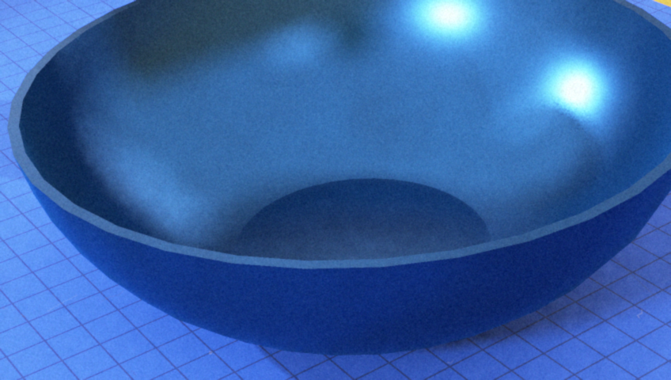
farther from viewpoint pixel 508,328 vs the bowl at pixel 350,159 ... the bowl at pixel 350,159
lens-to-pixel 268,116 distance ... 415 millimeters
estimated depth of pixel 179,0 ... 406 millimeters
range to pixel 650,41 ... 363 millimeters
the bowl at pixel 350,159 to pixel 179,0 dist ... 75 millimeters
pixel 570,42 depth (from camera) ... 394 millimeters
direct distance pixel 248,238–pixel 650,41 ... 129 millimeters
